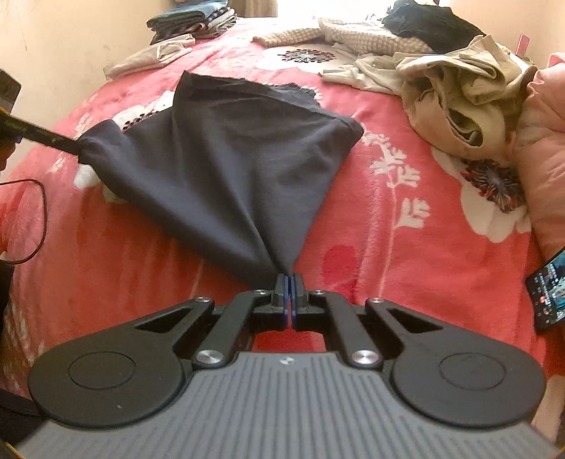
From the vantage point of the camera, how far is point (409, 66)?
0.319 metres

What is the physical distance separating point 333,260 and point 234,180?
0.100m

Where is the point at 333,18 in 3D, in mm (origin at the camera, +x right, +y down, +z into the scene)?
(121, -536, 530)

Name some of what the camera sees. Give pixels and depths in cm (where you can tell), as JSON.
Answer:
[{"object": "black cable", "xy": [45, 219]}, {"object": "garment", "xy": [226, 151], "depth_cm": 21.1}]

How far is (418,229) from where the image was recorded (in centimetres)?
22.3

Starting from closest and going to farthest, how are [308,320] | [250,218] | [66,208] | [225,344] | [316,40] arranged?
[225,344] → [308,320] → [250,218] → [66,208] → [316,40]

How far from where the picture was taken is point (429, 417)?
34 millimetres

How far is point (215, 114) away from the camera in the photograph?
24.0cm

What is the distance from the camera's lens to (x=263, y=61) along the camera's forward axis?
0.471m

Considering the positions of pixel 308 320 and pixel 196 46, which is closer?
pixel 308 320

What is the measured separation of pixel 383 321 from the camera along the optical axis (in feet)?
0.234

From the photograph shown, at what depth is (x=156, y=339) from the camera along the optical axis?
0.058 meters

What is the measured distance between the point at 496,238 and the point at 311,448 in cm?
27.2

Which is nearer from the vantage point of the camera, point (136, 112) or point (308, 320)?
point (308, 320)

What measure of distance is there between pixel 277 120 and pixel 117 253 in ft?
0.633

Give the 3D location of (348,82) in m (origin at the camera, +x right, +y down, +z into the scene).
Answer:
(0.104, -0.238, 0.394)

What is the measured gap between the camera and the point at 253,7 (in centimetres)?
142.6

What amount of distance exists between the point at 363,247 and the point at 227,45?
656mm
